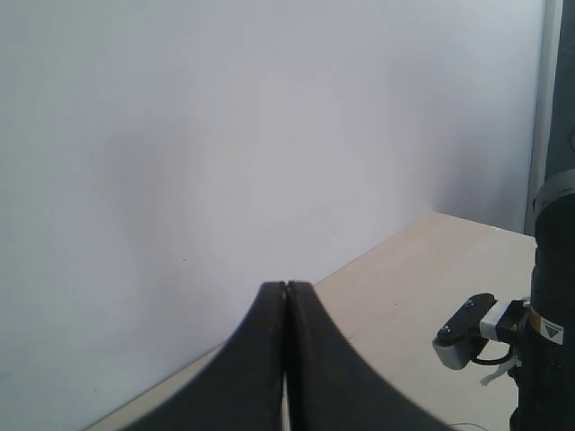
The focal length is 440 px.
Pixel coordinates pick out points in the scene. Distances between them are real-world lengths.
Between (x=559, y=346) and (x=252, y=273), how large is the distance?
0.474 metres

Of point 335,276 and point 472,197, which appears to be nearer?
point 335,276

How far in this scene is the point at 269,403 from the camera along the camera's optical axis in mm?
64

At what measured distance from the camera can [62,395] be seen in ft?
1.823

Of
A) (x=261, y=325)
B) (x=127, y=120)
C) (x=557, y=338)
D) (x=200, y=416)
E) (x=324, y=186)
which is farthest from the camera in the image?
(x=324, y=186)

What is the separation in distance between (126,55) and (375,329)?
526mm

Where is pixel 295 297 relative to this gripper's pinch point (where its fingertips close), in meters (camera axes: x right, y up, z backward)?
(0.001, 0.008, 0.016)

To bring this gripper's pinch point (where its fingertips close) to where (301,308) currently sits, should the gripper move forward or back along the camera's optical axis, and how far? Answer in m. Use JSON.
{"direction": "back", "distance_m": 0.021}

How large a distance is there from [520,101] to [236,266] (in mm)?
936

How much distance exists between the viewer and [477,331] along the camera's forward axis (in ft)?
1.277

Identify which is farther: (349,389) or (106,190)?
(106,190)

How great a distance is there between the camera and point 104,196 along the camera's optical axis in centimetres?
53.1

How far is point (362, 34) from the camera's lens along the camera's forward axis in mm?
747

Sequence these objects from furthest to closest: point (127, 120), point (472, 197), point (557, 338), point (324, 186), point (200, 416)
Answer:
1. point (472, 197)
2. point (324, 186)
3. point (127, 120)
4. point (557, 338)
5. point (200, 416)

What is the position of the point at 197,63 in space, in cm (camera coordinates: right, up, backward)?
(-11.3, 16.9, -56.7)

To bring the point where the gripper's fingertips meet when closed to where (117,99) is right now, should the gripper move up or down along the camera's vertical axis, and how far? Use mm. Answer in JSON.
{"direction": "up", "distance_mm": 143}

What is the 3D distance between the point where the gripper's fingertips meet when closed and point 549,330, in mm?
270

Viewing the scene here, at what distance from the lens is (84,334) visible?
55.6 cm

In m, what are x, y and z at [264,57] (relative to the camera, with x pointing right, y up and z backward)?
(-0.030, 0.196, -0.632)

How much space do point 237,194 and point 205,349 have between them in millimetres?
248

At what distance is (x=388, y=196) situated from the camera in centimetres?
90.8

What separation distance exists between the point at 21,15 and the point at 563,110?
4.269 ft

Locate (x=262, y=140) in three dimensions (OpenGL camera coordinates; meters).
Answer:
(-0.035, 0.083, -0.665)

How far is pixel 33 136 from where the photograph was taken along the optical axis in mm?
468

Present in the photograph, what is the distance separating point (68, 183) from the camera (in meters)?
0.502

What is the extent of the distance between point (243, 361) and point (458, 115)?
1033mm

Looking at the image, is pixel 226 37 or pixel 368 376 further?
pixel 226 37
